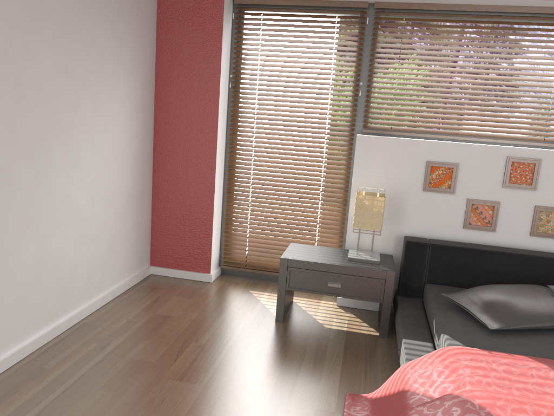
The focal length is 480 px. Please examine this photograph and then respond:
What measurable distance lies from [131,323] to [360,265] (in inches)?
56.1

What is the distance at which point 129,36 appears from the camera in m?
3.09

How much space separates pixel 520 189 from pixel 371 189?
95 cm

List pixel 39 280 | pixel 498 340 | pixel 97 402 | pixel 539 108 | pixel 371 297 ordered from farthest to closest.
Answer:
pixel 539 108 > pixel 371 297 > pixel 39 280 > pixel 498 340 > pixel 97 402

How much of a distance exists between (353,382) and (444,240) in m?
1.19

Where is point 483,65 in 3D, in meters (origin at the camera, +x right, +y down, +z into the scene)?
(1.40, -0.96, 3.24)

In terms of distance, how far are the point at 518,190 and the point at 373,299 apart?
3.84 ft

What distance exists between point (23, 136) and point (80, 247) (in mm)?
794

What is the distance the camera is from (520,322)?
238 cm

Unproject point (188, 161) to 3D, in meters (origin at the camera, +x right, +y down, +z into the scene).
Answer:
(-0.66, -0.35, 3.57)

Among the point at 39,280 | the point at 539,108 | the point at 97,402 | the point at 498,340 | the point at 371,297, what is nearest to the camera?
the point at 97,402

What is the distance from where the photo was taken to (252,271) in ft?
12.4

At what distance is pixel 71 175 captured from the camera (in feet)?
8.71

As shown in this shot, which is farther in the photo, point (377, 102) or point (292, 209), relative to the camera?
point (292, 209)

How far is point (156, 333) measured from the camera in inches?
109

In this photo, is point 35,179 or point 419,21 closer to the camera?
point 35,179

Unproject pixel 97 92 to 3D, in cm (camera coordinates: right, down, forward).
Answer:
(-105, -68, 281)

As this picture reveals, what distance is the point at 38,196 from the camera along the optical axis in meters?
2.40

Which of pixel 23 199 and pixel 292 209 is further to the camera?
pixel 292 209

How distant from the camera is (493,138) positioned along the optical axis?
3.32m

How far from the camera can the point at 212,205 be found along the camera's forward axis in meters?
3.59

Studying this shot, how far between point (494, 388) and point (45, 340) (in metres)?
2.18

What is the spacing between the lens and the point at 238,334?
2837mm
